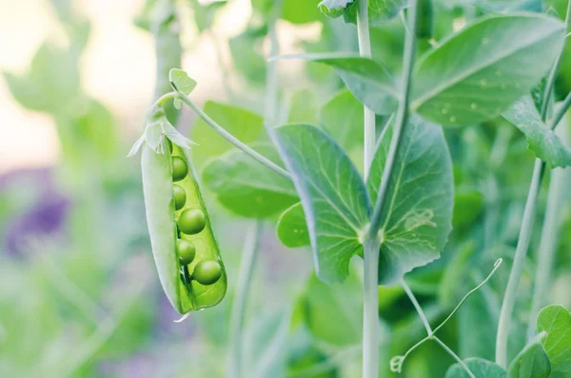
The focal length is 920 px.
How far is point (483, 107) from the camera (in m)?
0.280
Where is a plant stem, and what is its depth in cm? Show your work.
Position in the image: (517, 266)
Edges: (498, 363), (540, 159)
Size in pixels = √((540 - 498)² + (363 - 159)²) = 208 px
True size ≈ 7.5 cm
Distance from the camera = focal length × true size / size in pixels = 920 × 7.5 / 208 = 33.2 cm
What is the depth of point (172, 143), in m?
0.317
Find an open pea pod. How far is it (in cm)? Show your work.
Position in the image: (180, 222)
Edges: (155, 123), (199, 308)
Size in pixels = √((199 - 155)² + (308 - 123)²) = 190 px
True size ≈ 6.6 cm
Distance from the camera = focal length × true size / size in pixels = 920 × 6.6 / 190 = 32.0 cm
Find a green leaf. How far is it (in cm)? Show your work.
Position in the image: (413, 198)
Edges: (402, 276), (423, 120)
Size in pixels = √((423 - 402)² + (276 - 120)²) = 157 px
True size ≈ 5.5 cm
Distance from the camera = focal length × true size / size in pixels = 920 × 5.5 / 157 = 32.2 cm
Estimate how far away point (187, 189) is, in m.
0.329
